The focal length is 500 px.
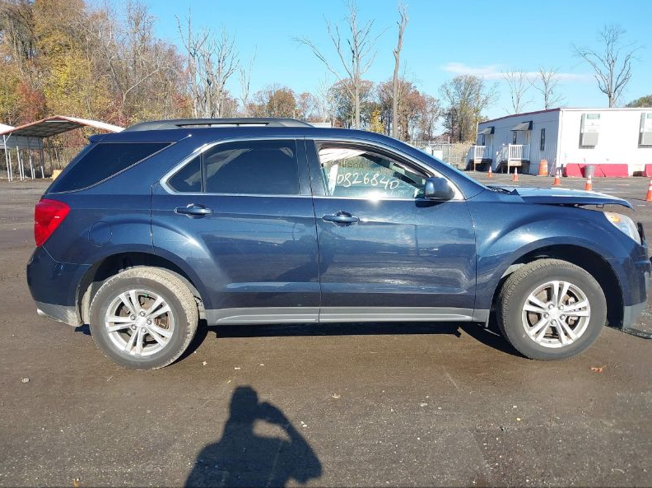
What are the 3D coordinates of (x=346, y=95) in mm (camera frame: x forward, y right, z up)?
(51166, 2077, 15221)

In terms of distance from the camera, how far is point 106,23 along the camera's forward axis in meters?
41.8

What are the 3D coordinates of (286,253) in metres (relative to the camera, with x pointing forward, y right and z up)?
(3.81, -0.30, -0.07)

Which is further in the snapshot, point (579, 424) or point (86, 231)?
point (86, 231)

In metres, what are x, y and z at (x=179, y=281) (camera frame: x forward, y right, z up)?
(3.95, -1.16, -0.30)

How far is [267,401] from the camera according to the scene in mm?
3477

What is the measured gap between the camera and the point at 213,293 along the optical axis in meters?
3.87

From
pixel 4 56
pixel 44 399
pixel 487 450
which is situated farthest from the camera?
pixel 4 56

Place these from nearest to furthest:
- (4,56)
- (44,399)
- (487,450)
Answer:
(487,450), (44,399), (4,56)

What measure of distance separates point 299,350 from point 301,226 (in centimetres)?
120

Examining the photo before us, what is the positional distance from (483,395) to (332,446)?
3.98 ft

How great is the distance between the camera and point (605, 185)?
22.6 metres

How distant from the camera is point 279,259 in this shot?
3.82 m

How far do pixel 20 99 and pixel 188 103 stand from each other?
13590 mm

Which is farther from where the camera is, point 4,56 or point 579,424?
point 4,56

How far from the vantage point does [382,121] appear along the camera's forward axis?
61599 mm

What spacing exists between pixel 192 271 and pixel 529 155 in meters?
35.5

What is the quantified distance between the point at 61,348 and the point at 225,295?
1.76 m

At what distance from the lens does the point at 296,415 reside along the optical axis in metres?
3.27

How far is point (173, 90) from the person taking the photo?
4555 cm

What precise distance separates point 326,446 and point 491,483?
3.03 ft

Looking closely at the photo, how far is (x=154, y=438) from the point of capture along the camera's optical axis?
3.05m
